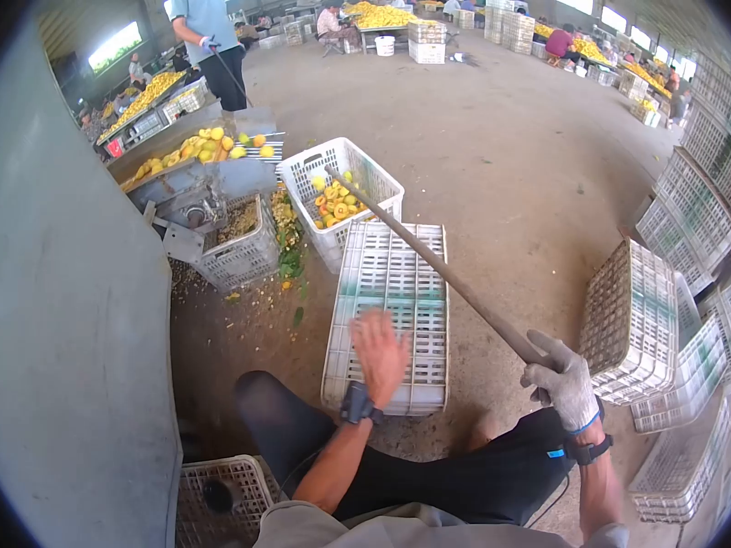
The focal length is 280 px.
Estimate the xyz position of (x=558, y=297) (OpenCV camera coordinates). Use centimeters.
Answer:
(73.2, 9.0, 88.4)

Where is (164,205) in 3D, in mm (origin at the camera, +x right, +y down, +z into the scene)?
(-671, -228, 743)

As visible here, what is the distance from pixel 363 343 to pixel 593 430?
1.363ft

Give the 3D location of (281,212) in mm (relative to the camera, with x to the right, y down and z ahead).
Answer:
(-408, -295, 1297)

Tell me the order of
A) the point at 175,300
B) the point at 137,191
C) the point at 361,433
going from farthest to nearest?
the point at 175,300
the point at 137,191
the point at 361,433

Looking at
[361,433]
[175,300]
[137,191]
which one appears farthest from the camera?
[175,300]

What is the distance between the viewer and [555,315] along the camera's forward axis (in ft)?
2.863

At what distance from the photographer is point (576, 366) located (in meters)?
0.289

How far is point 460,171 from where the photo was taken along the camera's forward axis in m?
1.352

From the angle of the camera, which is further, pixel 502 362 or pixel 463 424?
pixel 502 362

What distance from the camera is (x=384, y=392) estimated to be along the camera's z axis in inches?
18.45

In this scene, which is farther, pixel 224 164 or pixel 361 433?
pixel 224 164

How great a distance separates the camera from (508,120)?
169.6cm

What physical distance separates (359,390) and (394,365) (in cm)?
8.9

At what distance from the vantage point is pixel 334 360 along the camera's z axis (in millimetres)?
598

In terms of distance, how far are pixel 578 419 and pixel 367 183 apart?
1.164 metres

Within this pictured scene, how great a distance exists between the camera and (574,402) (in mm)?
263

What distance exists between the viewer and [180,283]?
1.176m

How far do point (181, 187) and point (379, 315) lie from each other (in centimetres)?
74.4

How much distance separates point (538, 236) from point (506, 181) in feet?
1.338

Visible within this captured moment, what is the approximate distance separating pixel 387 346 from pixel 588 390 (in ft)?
1.132

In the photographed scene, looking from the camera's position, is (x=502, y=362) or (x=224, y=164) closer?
(x=224, y=164)

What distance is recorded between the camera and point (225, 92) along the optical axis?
124.7cm
